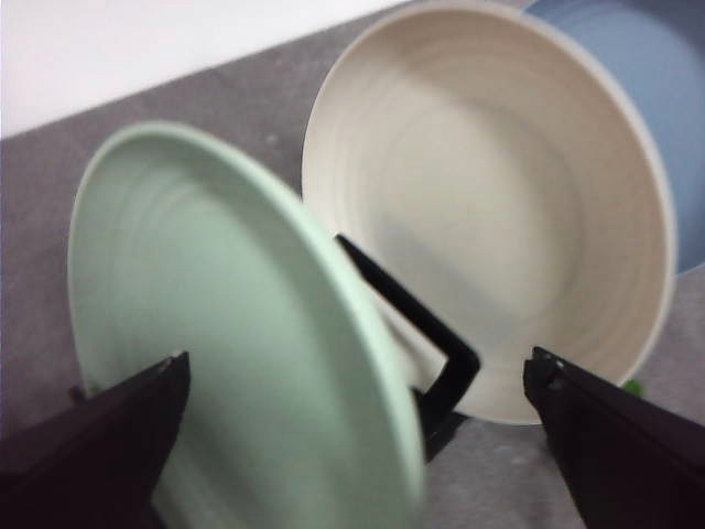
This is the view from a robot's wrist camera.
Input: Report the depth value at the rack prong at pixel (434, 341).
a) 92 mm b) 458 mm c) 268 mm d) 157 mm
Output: c) 268 mm
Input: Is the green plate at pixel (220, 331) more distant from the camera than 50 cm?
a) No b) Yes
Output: a) No
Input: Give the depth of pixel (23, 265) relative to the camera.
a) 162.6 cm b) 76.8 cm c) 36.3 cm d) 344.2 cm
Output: c) 36.3 cm
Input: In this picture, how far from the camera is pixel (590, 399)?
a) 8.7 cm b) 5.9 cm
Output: a) 8.7 cm
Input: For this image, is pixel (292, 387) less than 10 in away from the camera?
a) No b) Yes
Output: b) Yes
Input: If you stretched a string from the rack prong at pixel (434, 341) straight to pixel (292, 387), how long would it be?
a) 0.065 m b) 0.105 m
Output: b) 0.105 m
